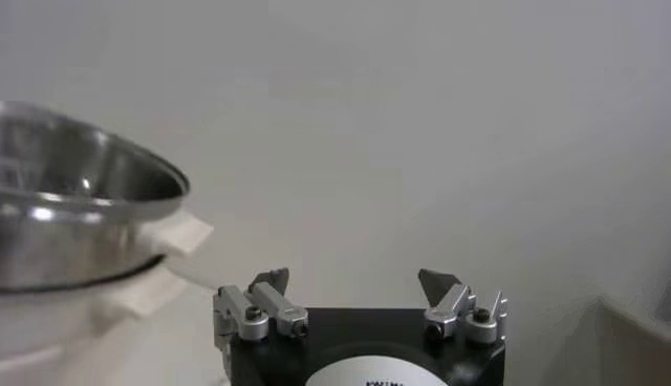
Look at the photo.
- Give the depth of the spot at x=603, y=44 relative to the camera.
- That's 57.3 cm.
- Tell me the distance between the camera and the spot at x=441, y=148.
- The depth is 59.8 cm.
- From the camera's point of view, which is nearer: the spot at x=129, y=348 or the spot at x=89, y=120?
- The spot at x=129, y=348, it seems.
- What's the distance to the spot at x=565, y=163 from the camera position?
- The camera is 60.4 cm from the spot at x=565, y=163.
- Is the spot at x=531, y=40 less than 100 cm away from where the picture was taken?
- Yes
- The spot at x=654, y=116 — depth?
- Its depth is about 58.9 cm.
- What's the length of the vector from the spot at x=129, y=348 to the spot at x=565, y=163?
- Estimated: 71.9 cm.
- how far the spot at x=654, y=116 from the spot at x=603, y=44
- 15.6 cm or so.
